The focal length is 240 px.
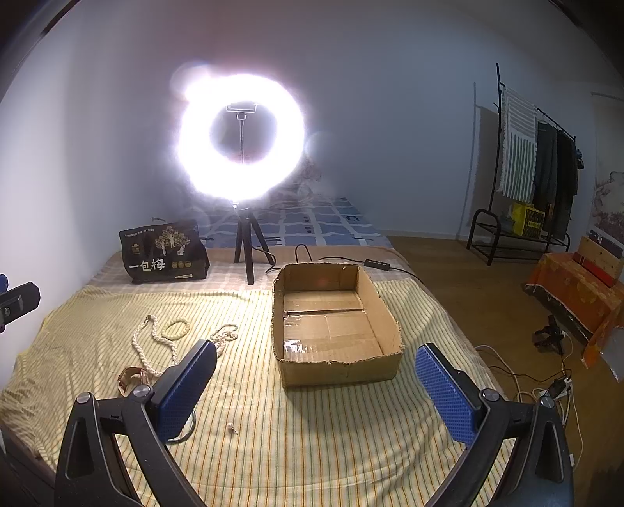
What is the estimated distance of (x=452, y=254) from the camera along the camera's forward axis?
163.2 centimetres

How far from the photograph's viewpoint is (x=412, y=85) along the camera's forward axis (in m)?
1.34

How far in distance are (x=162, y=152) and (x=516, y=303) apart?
2058 millimetres

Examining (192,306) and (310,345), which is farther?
(192,306)

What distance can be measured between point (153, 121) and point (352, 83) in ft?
4.47

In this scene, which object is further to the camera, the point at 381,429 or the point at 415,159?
the point at 415,159

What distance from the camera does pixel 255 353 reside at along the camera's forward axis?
348 millimetres

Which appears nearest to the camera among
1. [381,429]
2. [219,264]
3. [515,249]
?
[381,429]

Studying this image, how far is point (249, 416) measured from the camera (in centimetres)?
25.0

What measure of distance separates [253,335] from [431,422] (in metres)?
0.30

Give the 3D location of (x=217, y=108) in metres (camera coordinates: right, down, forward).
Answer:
(-0.206, -0.349, 0.397)

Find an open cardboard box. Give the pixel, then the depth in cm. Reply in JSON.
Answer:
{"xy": [335, 324], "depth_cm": 41.3}

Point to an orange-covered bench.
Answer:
(577, 289)

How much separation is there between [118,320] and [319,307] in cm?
43.3

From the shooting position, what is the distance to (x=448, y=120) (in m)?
1.47

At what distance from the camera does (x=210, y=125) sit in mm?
418

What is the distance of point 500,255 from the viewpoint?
1.63 m

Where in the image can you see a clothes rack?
[523,176]

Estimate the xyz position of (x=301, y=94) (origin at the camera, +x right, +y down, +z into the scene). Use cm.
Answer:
(-8.7, -125.6, 137.7)

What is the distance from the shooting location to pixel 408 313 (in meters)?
0.44
